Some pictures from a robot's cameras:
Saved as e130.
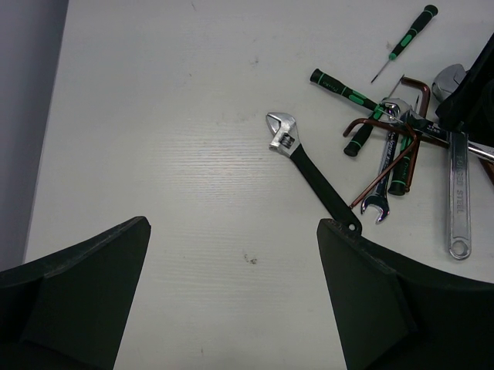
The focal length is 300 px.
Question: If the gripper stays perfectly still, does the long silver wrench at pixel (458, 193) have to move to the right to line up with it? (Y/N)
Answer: N

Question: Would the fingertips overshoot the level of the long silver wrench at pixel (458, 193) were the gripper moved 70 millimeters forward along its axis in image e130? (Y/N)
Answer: N

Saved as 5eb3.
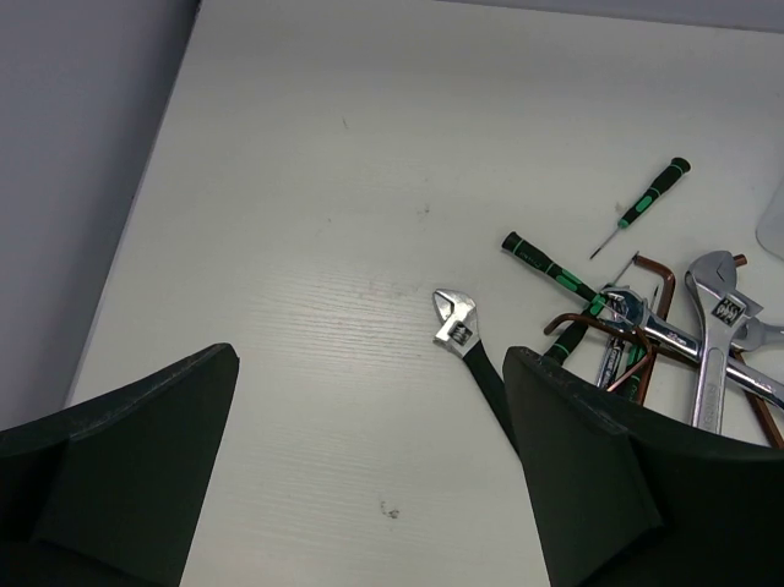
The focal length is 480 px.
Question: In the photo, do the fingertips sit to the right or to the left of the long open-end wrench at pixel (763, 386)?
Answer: left

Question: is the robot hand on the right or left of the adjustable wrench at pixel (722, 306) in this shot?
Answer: left

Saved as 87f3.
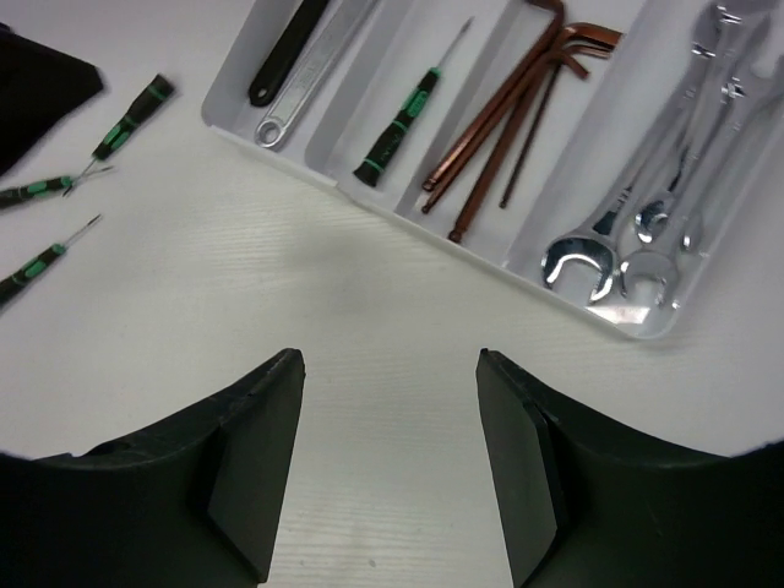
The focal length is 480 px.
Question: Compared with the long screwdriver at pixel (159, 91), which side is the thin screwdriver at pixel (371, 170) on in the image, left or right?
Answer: right

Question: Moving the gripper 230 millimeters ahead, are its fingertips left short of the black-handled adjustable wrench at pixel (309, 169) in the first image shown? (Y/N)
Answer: N

